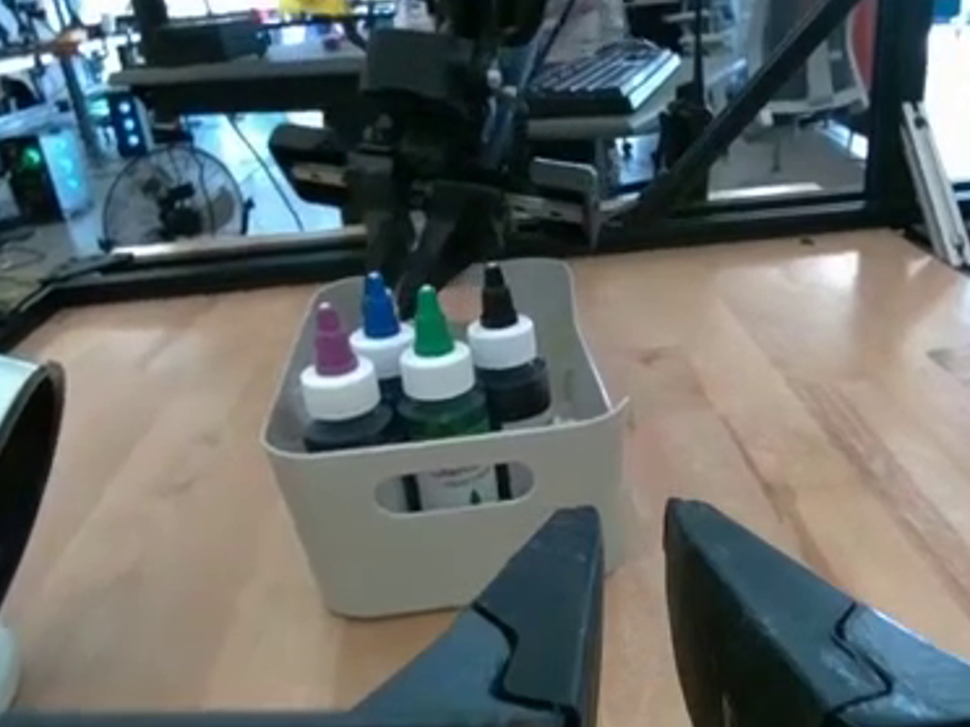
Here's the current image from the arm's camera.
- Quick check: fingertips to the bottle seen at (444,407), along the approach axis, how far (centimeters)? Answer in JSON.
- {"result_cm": 20.0}
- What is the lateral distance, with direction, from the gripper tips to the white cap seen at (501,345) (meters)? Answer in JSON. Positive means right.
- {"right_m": -0.029}
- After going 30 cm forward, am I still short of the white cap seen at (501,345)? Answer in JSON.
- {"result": false}
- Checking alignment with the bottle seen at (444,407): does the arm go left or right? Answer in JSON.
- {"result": "left"}
